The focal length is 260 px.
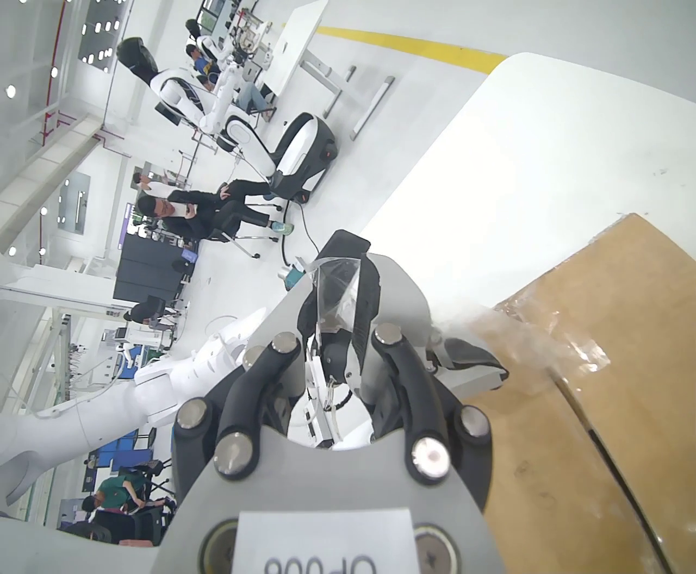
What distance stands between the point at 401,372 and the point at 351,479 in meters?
0.030

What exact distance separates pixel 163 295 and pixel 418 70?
5.586 m

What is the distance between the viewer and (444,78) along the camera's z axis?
1405mm

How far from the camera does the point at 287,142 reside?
2.031 meters

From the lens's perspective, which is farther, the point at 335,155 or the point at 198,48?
the point at 198,48

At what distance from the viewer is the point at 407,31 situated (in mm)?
1755

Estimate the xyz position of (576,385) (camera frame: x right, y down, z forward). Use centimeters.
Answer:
(17.9, 8.2, 18.2)

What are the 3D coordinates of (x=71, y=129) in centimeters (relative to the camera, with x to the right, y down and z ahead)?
(-597.1, -331.8, 530.9)

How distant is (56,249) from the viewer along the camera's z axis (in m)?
5.600

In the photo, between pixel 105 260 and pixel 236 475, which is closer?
pixel 236 475

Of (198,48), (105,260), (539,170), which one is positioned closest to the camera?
(539,170)

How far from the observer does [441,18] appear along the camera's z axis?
1.522 m

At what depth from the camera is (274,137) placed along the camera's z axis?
3223mm

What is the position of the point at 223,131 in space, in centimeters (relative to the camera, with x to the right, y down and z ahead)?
(-81.0, -101.9, 178.1)

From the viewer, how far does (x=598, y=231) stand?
30.6cm

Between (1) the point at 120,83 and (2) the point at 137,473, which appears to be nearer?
(2) the point at 137,473

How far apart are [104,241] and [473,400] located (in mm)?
8228

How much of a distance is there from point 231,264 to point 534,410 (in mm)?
3738

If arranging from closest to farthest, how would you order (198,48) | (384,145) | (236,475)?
(236,475) → (384,145) → (198,48)

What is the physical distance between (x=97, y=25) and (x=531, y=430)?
8.385 meters

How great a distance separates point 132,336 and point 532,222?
669.2cm

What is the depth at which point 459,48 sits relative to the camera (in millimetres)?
1365

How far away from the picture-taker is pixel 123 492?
318.2cm
